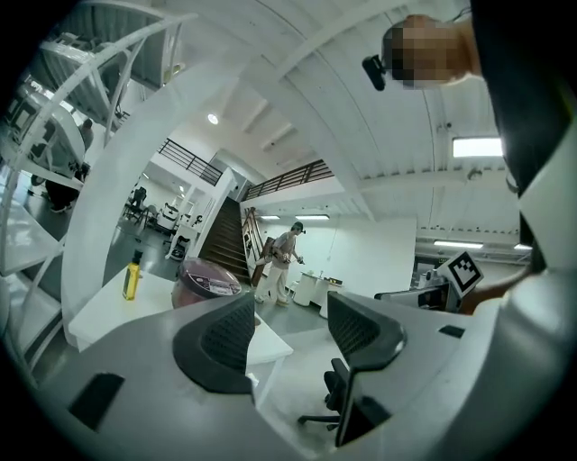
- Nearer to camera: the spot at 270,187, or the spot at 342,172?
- The spot at 342,172
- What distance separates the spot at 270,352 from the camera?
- 0.4 m
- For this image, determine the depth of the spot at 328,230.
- 3.8 m
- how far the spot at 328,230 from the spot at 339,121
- 2.9 m
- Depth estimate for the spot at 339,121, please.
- 1.4 m
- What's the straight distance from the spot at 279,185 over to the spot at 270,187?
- 0.7 m
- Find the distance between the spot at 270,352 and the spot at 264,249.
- 2.9 m
